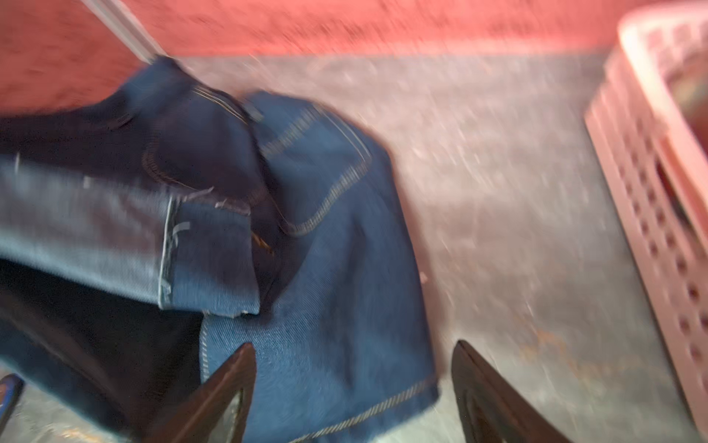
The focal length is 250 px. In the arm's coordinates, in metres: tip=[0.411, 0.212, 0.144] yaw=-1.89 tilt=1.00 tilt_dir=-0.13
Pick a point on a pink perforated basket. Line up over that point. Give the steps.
Pink perforated basket: at (645, 172)
Where the gripper would land: (387, 360)
Gap right in the picture ≈ 0.196 m
Gap up in the picture ≈ 0.107 m
Picture right, in the arm's axes = (cos(yaw), sin(yaw)) = (cos(-1.89), sin(-1.89)) = (-0.314, -0.949)
Picture up, in the arm's axes = (-sin(yaw), cos(yaw)) = (0.949, -0.314)
Move = gap right · picture right + gap up · picture up = 0.196 · (-0.314, -0.949) + 0.107 · (0.949, -0.314) = (0.040, -0.220) m
Goal = tip + move = (0.411, 0.212) + (0.040, -0.220) = (0.451, -0.008) m
Length of the move = √(0.040² + (-0.220)²) = 0.224 m
Already lined up (within 0.02 m)? 0.224 ≥ 0.02, so no
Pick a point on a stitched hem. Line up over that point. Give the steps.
Stitched hem: at (421, 385)
Where the gripper would land: (387, 360)
Gap right in the picture ≈ 0.022 m
Gap up in the picture ≈ -0.015 m
Picture right, in the arm's axes = (cos(yaw), sin(yaw)) = (cos(-1.89), sin(-1.89)) = (-0.314, -0.949)
Picture up, in the arm's axes = (-sin(yaw), cos(yaw)) = (0.949, -0.314)
Move = gap right · picture right + gap up · picture up = 0.022 · (-0.314, -0.949) + (-0.015) · (0.949, -0.314) = (-0.021, -0.016) m
Goal = tip + move = (0.411, 0.212) + (-0.021, -0.016) = (0.390, 0.196) m
Length of the move = √((-0.021)² + (-0.016)²) = 0.026 m
Already lined up (within 0.02 m)? 0.026 ≥ 0.02, so no
